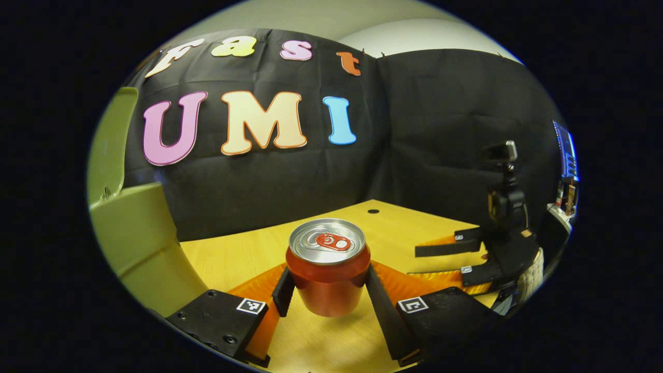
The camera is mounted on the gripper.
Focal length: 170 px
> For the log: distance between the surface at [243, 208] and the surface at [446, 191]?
roughly 992 mm
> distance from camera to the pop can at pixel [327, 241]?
roughly 108 mm
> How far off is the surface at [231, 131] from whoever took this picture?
roughly 491 mm
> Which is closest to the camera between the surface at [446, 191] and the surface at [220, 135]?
the surface at [220, 135]
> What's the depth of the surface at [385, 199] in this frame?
roughly 1018 mm
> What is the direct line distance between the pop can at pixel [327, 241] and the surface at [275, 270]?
roughly 53 mm
